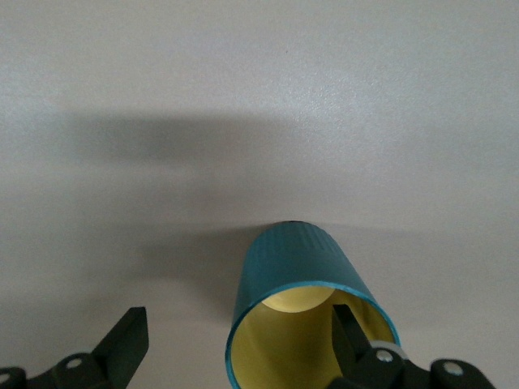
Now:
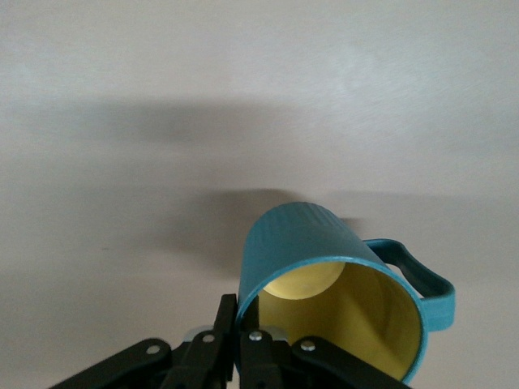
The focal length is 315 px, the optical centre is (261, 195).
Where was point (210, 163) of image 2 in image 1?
[56, 195]
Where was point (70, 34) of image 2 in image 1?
out of view
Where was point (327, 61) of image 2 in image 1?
[175, 81]
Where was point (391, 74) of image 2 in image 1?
[249, 97]
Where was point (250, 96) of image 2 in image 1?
[93, 121]
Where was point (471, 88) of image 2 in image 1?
[339, 113]
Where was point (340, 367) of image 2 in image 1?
on the gripper
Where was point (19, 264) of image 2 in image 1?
out of view
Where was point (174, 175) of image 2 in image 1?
[17, 209]
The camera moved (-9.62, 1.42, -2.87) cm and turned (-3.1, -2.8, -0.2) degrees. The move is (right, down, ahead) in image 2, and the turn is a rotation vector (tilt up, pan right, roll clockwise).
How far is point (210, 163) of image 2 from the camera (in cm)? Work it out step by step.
In image 1: (56, 195)
Lens distortion: small
With the camera's turn undone = (56, 195) rotated by (3.1, 2.8, 0.2) degrees = (77, 178)
Parallax in x = 77 - 210 = -133 px
Pixels from centre = 77 - 261 = -184 px
Depth = (focal length * move right - pixels from centre * move ahead) / parallax = (315 * (-9.62) - (-184) * (-2.87)) / (-133) = (-3030.3 - 528.08) / (-133) = -3558.38 / (-133) = 26.8 cm
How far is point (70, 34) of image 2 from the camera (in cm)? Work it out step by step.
In image 1: out of view, so can't triangulate
Depth ≈ 23.9 cm
